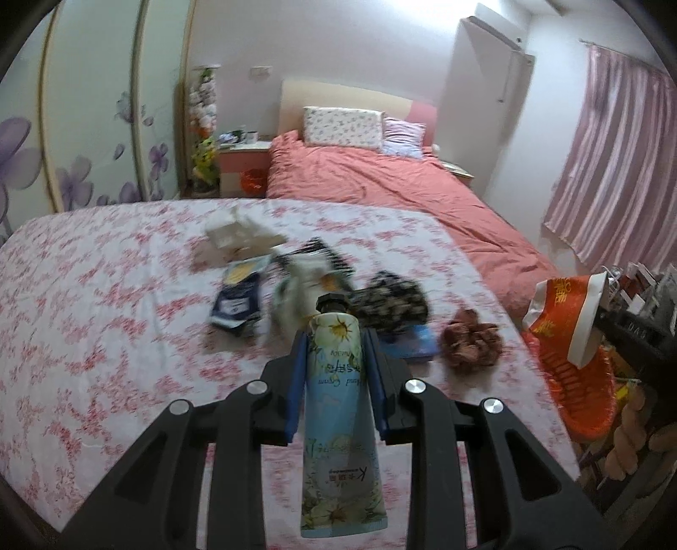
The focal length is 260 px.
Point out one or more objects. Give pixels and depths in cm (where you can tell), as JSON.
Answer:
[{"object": "counter", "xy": [106, 317]}, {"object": "hand cream tube", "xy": [339, 423], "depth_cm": 9.0}, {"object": "dark blue packet", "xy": [237, 307], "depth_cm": 24.4}, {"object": "brown crumpled wad", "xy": [470, 341], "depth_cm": 25.2}, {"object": "orange basket", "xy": [584, 389]}, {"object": "red-and-white paper cup", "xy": [567, 313]}]

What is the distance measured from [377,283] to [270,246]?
17.1 centimetres

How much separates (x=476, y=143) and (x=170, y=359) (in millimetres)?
3230

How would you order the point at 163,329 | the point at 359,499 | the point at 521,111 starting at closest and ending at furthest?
the point at 359,499 < the point at 163,329 < the point at 521,111

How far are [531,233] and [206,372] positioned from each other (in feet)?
10.214

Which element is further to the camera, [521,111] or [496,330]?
[521,111]

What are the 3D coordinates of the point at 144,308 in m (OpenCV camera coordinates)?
(-0.223, 0.036, 0.239)

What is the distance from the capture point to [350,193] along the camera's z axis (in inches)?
47.38

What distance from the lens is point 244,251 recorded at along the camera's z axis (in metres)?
0.344

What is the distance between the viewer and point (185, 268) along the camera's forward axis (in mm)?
300

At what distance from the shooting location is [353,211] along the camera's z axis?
49.1 centimetres

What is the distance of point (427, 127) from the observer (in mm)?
2116

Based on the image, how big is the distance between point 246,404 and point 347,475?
0.052 meters

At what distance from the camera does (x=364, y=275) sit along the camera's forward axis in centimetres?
34.9

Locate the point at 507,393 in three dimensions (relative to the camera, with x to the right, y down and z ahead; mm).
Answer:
(195, 133, 229)

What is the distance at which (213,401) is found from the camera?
0.186 metres

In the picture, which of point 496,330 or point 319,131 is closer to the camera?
point 496,330

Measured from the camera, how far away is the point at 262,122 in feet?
6.240
